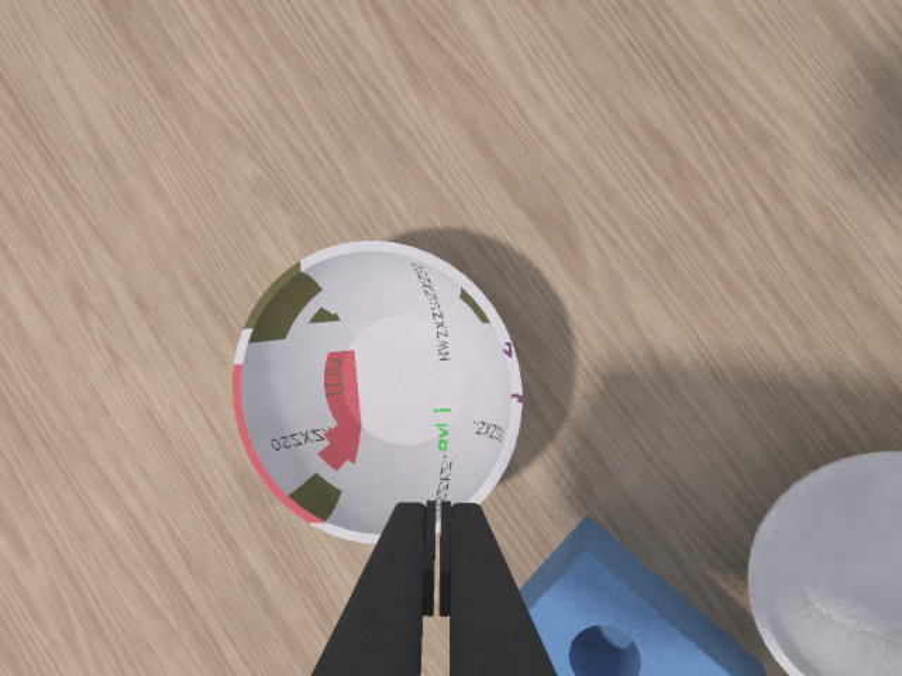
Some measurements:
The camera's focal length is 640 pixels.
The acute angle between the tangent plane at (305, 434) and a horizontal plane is 55 degrees.
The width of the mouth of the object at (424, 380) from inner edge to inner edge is 9.2 centimetres.
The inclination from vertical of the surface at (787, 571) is 54 degrees.
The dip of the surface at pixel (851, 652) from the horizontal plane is 39 degrees.
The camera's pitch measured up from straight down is 13 degrees.
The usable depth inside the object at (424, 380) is 3.6 centimetres.
